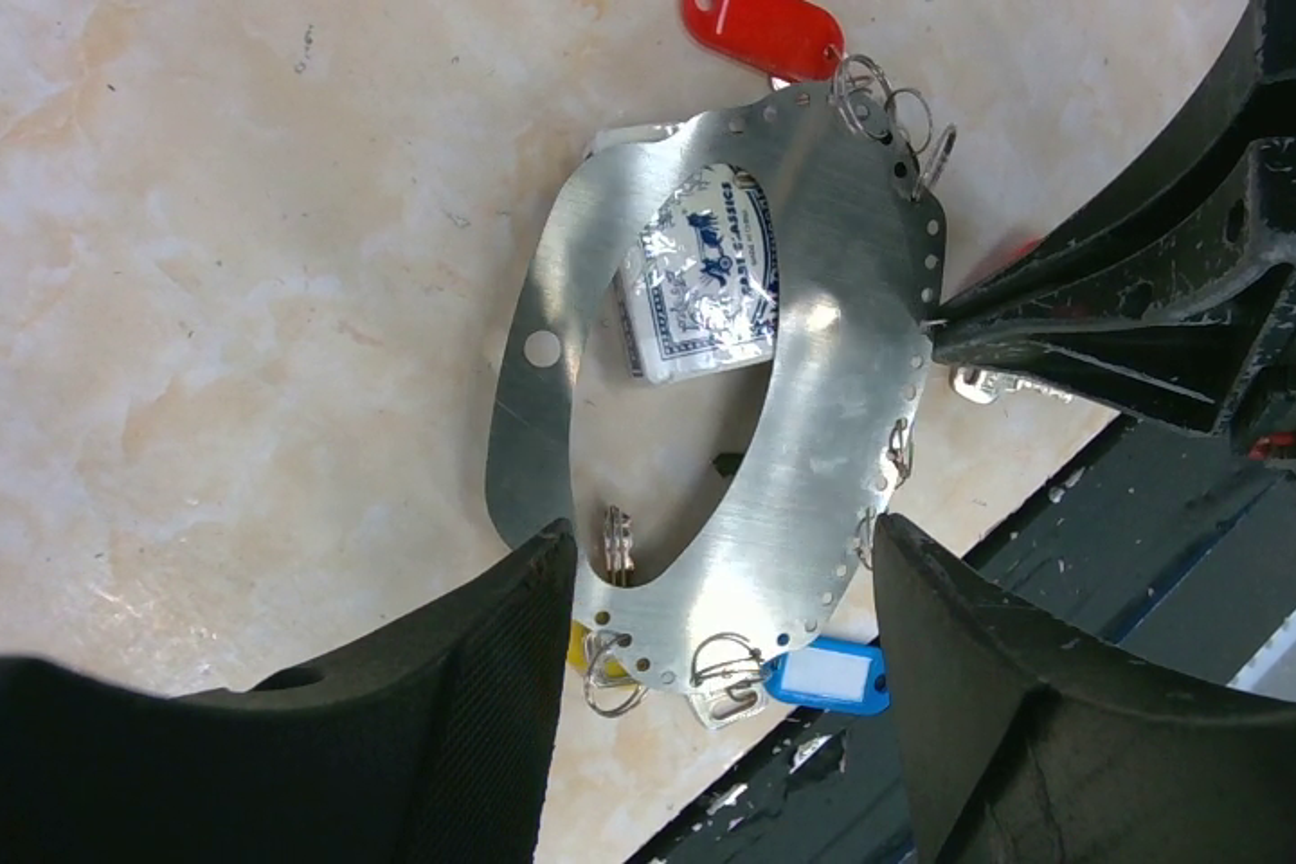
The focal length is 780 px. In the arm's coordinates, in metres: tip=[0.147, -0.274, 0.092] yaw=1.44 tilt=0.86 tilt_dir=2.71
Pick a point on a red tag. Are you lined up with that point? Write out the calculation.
Red tag: pixel (776, 35)
Going straight down, the gripper lands at: (638, 483)
Offset right in the image ≈ 0.038 m
Offset up in the image ≈ 0.128 m
Image right, in the arm's axes = (cos(yaw), sin(yaw)) = (cos(1.44), sin(1.44)) = (0.130, 0.991)
Image up, in the arm's axes = (-sin(yaw), cos(yaw)) = (-0.991, 0.130)
Move = offset right * image right + offset up * image up = 0.038 * (0.130, 0.991) + 0.128 * (-0.991, 0.130) = (-0.122, 0.054) m
New position = tip + move = (0.147, -0.274) + (-0.122, 0.054) = (0.025, -0.220) m
Length of the move = sqrt((-0.122)^2 + 0.054^2) = 0.133 m
Lined up (within 0.02 m)? 0.133 >= 0.02, so no
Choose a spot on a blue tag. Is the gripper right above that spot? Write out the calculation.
Blue tag: pixel (825, 675)
Going straight down, the gripper lands at: (638, 483)
Offset right in the image ≈ 0.060 m
Offset up in the image ≈ -0.063 m
Image right, in the arm's axes = (cos(yaw), sin(yaw)) = (cos(1.44), sin(1.44)) = (0.130, 0.991)
Image up, in the arm's axes = (-sin(yaw), cos(yaw)) = (-0.991, 0.130)
Move = offset right * image right + offset up * image up = 0.060 * (0.130, 0.991) + (-0.063) * (-0.991, 0.130) = (0.070, 0.051) m
New position = tip + move = (0.147, -0.274) + (0.070, 0.051) = (0.217, -0.223) m
Length of the move = sqrt(0.070^2 + 0.051^2) = 0.087 m
Lined up (within 0.02 m)? 0.087 >= 0.02, so no
